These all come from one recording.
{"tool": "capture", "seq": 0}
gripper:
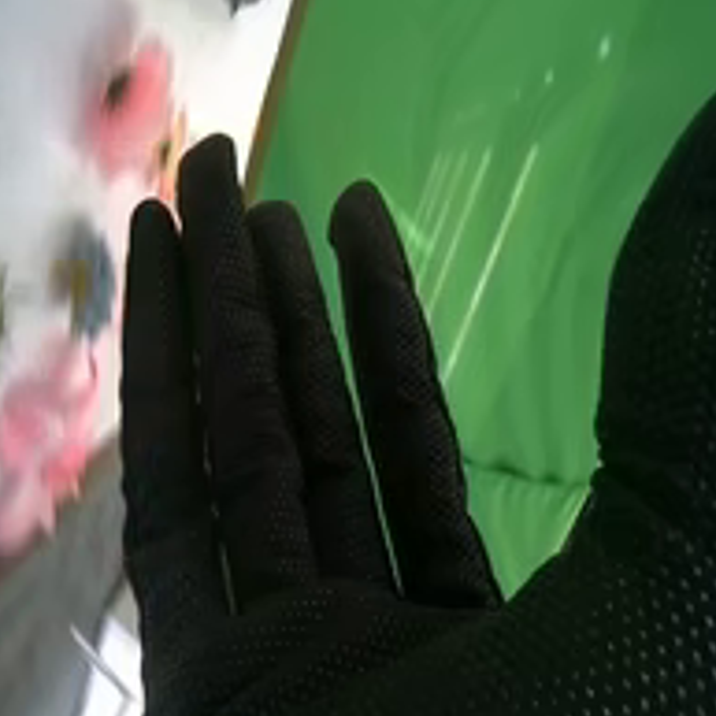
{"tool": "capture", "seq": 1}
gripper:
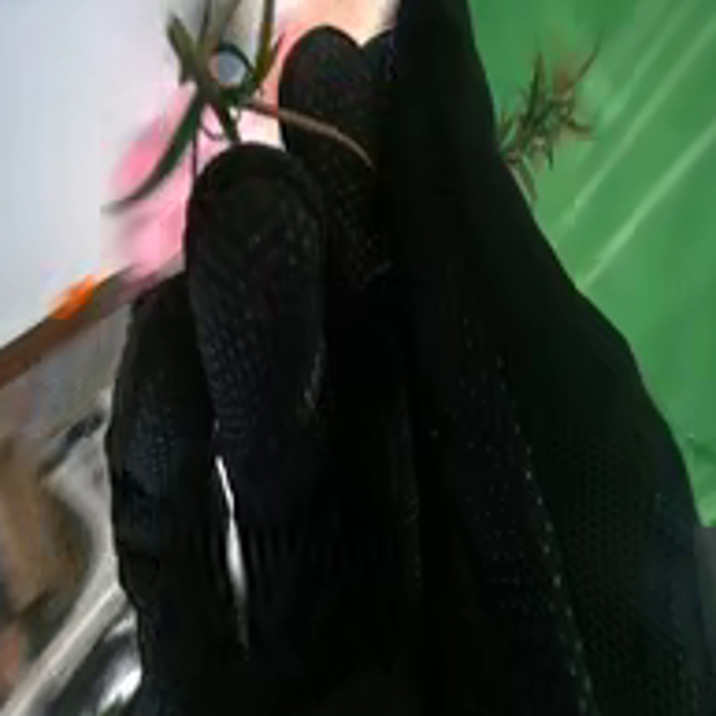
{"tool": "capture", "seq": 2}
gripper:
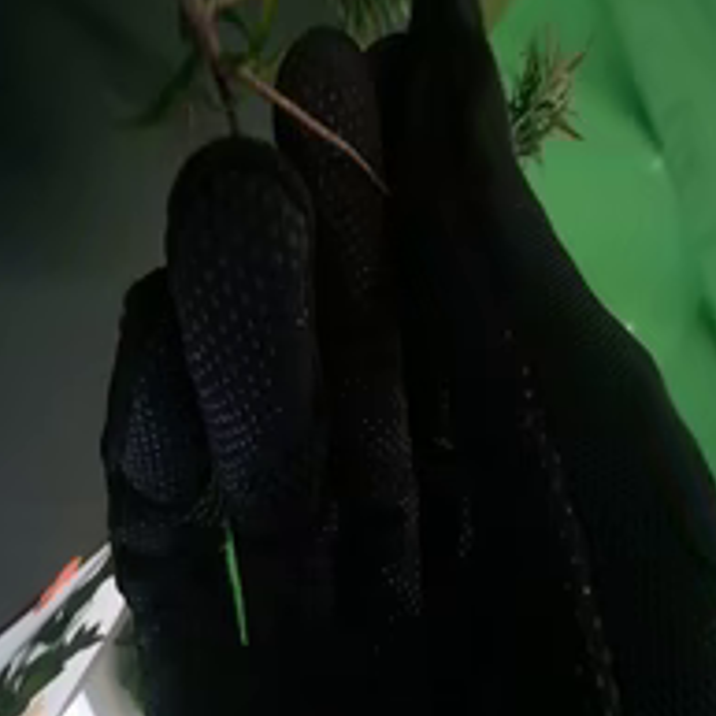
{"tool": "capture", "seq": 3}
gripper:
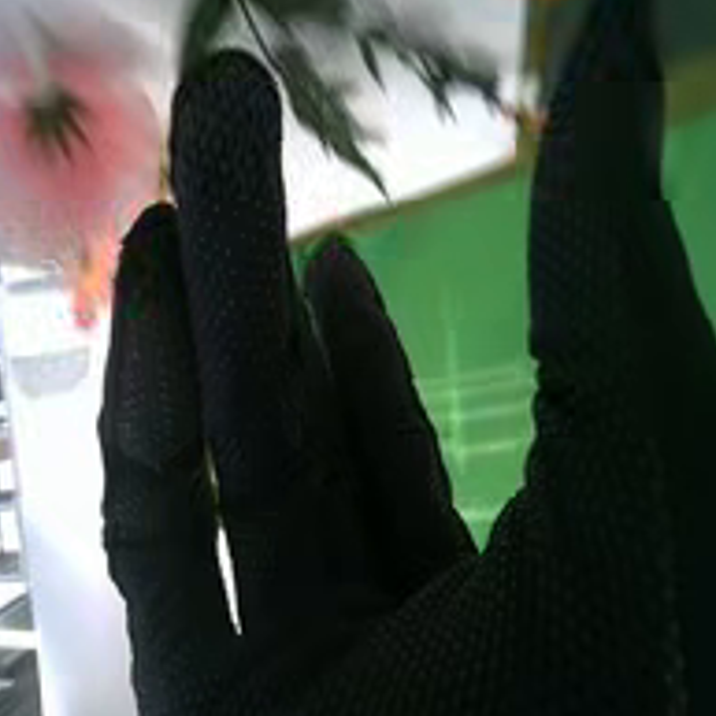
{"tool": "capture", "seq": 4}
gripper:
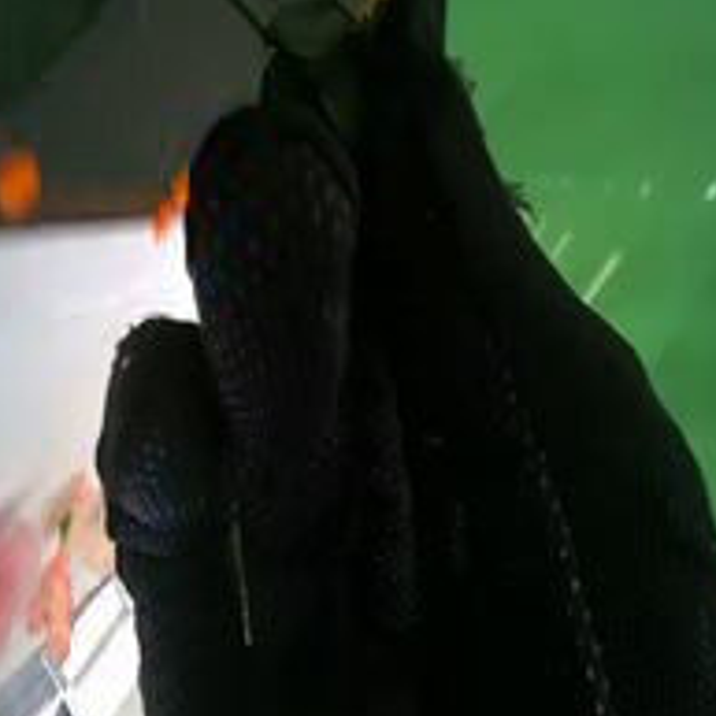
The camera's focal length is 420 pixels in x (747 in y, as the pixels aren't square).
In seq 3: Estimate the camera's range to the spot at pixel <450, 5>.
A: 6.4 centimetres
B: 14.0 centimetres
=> B
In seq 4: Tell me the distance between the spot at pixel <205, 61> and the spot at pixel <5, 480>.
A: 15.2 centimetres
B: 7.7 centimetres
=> A
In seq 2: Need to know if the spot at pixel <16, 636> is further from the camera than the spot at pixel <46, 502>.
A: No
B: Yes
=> B
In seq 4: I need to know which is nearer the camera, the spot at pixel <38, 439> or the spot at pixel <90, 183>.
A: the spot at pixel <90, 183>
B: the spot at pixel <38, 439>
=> A
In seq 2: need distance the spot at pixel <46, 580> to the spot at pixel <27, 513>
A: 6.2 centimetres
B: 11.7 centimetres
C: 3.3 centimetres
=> A
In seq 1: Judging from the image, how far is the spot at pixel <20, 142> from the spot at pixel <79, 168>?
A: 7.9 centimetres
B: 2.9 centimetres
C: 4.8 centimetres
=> B
